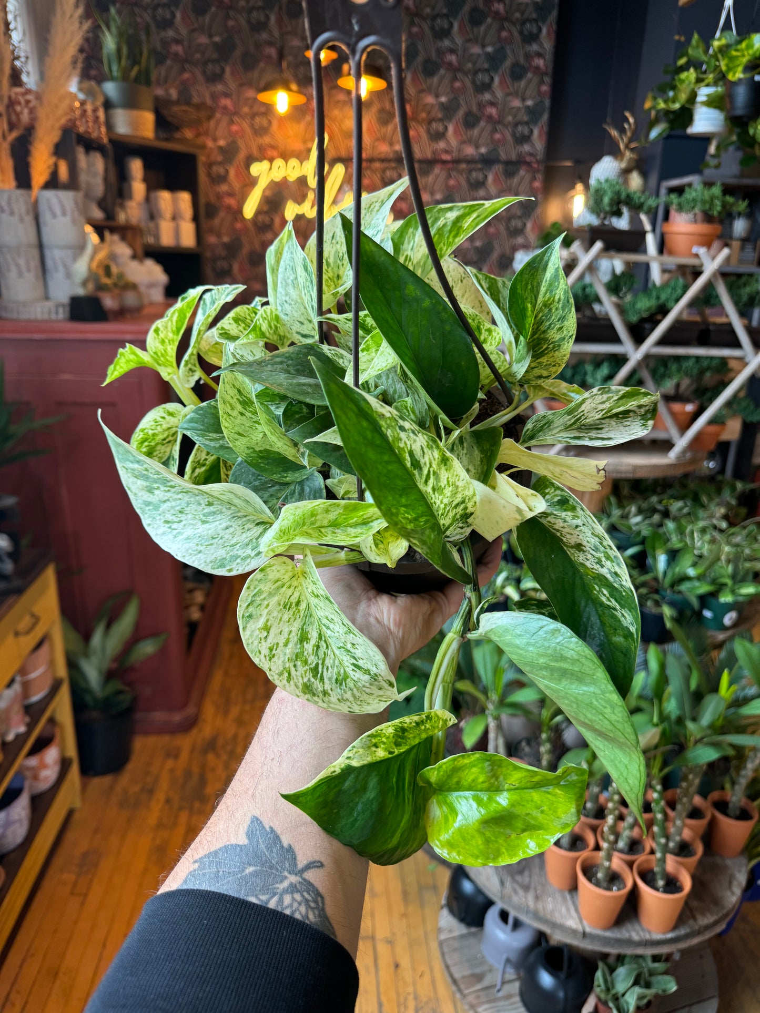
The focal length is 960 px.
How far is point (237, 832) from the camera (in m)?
0.843
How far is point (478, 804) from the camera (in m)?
0.658
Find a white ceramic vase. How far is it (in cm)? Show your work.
Position in the image: (61, 238)
Opposite edges: (60, 300), (61, 191)
Span in the image = √((61 - 60)² + (300 - 191)²) = 109 px
Actual span ≈ 21.9 cm
Depth = focal length · actual span / span in the image = 960 · 21.9 / 109 = 192.9 cm
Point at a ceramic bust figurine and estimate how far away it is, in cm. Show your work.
Position in the image: (92, 182)
Opposite edges: (89, 151), (94, 221)
Span in the image = √((94 - 89)² + (221 - 151)²) = 70 px
Actual span ≈ 16.3 cm
Depth = focal length · actual span / span in the image = 960 · 16.3 / 70 = 223.5 cm
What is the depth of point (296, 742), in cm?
85.2
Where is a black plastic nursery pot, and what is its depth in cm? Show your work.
Position in the image: (414, 571)
Opposite edges: (371, 582), (484, 553)
Span in the image = √((484 - 371)² + (582 - 553)²) = 117 px
Actual span ≈ 9.3 cm
Depth = focal length · actual span / span in the image = 960 · 9.3 / 117 = 76.3 cm
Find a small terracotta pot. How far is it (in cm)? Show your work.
Position in the image: (598, 898)
Opposite edges: (600, 852), (600, 928)
Span in the image = 928 - 852 = 76 px
Actual span ≈ 10.7 cm
Depth = focal length · actual span / span in the image = 960 · 10.7 / 76 = 135.2 cm
